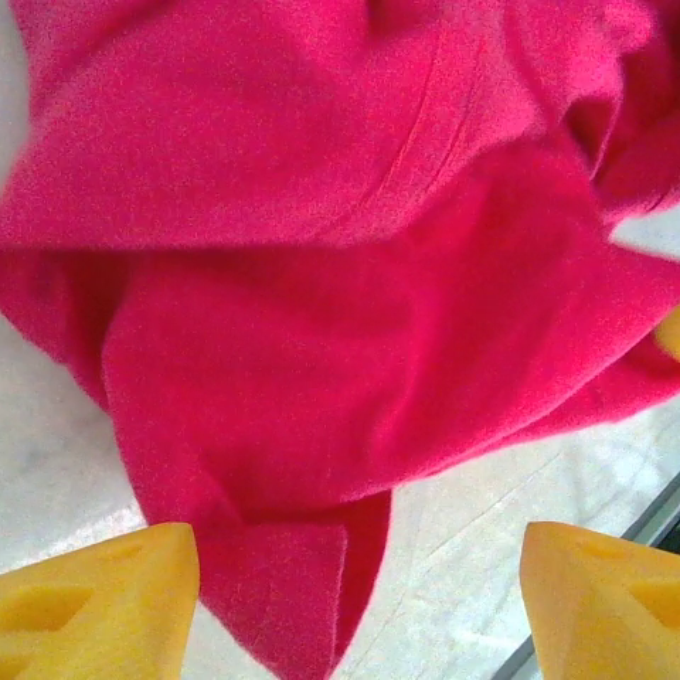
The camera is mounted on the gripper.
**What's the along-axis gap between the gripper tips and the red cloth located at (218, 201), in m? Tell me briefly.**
Looks like 0.028 m.

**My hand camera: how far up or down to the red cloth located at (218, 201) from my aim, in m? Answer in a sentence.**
You need 0.052 m up.

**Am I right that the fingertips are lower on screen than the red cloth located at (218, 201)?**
Yes.

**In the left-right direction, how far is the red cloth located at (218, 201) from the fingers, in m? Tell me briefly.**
0.024 m to the left.

